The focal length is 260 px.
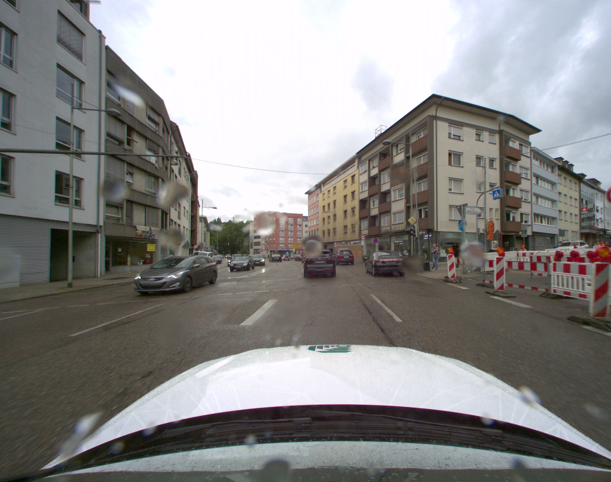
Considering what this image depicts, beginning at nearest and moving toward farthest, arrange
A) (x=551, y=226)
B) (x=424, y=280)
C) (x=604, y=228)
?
(x=424, y=280) < (x=551, y=226) < (x=604, y=228)

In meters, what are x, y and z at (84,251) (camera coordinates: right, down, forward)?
(-14.57, 0.72, 18.60)

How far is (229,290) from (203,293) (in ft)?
3.34

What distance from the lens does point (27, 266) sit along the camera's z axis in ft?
47.5

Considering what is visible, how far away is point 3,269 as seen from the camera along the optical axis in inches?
509

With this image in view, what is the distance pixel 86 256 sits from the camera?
61.2 ft

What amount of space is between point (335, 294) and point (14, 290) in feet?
48.3

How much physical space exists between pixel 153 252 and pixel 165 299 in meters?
22.7

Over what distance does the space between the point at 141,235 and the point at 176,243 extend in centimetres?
1252

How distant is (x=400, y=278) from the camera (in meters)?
12.8

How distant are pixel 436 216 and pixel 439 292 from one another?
1993cm

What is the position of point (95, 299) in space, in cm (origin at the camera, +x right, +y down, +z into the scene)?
(-730, 205, 979)

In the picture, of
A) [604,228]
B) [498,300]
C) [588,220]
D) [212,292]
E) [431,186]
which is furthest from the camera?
[604,228]

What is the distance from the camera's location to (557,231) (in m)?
35.8

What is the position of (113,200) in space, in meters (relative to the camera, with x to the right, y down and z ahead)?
(-13.68, -2.88, 20.11)

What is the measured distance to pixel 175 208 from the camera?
34.8m

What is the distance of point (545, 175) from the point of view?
3377 cm

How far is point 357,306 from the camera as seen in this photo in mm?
6805

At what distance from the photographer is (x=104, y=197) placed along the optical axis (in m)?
19.2

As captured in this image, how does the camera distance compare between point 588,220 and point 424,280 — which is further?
point 588,220

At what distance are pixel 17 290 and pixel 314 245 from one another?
56.1 metres

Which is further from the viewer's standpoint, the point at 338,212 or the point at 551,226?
the point at 338,212

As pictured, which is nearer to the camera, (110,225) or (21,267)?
(21,267)
